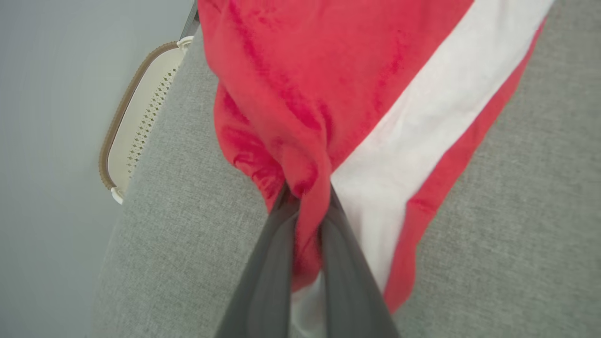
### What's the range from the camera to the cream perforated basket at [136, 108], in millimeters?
I'd say 440 mm.

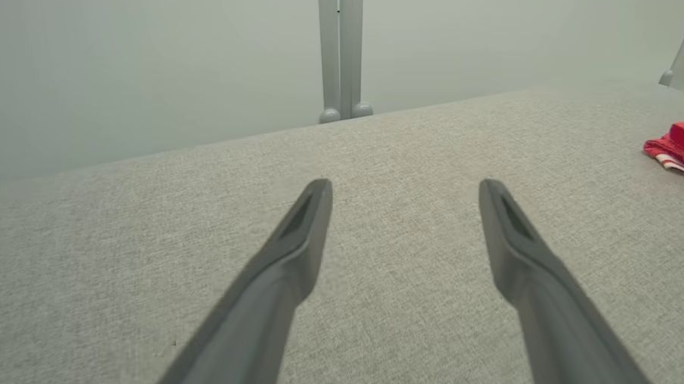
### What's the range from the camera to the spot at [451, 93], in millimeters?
I'd say 767 mm.

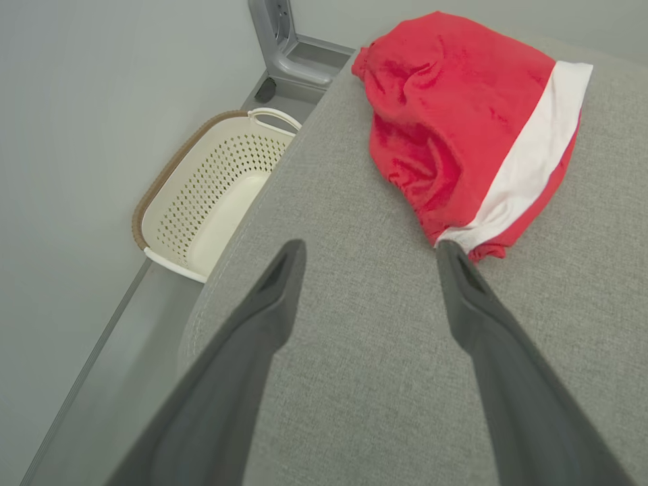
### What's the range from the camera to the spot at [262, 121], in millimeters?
I'd say 653 mm.

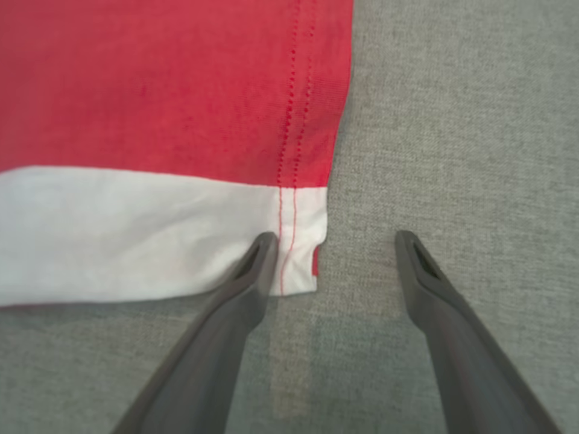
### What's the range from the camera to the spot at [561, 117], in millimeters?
I'd say 100 mm.

